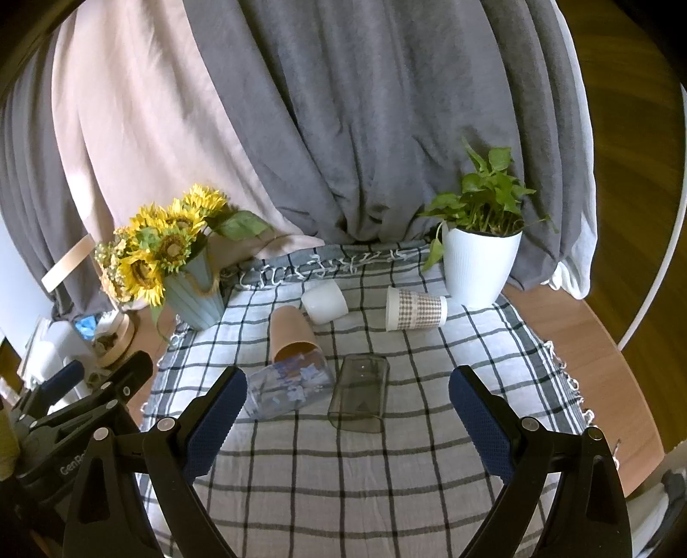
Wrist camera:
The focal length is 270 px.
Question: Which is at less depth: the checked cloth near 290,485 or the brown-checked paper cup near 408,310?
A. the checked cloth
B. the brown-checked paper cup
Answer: A

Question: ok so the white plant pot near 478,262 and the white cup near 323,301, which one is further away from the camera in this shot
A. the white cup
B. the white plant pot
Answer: A

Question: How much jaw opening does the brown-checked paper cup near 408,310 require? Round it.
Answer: 6 centimeters

